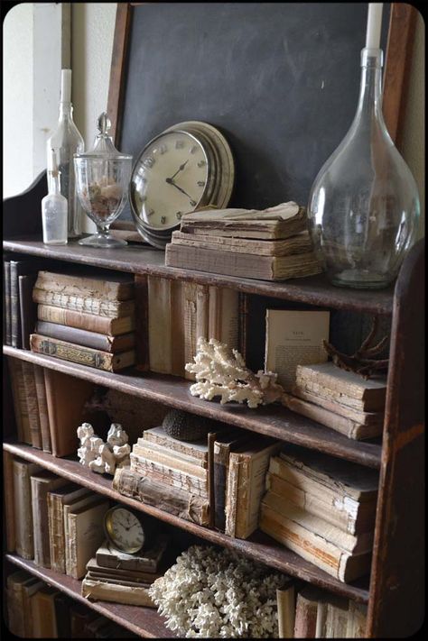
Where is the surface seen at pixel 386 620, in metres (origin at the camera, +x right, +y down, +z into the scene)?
(0.33, 0.57, 1.37)

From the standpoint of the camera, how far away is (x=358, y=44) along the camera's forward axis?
61.3 inches

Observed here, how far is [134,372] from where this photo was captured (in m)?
1.77

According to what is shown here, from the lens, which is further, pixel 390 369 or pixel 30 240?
pixel 30 240

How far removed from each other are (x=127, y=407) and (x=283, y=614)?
712 millimetres

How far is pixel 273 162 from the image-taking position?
5.62 ft

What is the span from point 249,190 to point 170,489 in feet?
2.44

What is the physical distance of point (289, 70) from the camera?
1667mm

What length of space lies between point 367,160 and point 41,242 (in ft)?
3.14

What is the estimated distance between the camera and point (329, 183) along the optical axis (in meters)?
1.38

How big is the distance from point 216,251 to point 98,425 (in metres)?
0.80

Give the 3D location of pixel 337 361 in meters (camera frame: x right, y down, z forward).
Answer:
(0.25, 0.08, 1.46)

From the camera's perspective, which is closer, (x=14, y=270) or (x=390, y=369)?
(x=390, y=369)

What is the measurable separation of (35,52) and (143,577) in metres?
1.60

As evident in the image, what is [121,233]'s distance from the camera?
6.49 feet

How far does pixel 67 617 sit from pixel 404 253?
1456 millimetres

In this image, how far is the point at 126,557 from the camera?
1.87 m

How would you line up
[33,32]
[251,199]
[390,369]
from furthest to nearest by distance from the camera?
1. [33,32]
2. [251,199]
3. [390,369]

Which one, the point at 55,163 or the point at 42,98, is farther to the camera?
the point at 42,98

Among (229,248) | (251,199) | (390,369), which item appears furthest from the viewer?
(251,199)

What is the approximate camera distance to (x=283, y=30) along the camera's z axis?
65.8 inches

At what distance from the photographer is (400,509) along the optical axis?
4.38 feet

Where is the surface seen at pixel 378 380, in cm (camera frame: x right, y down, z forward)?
(32, 11, 138)
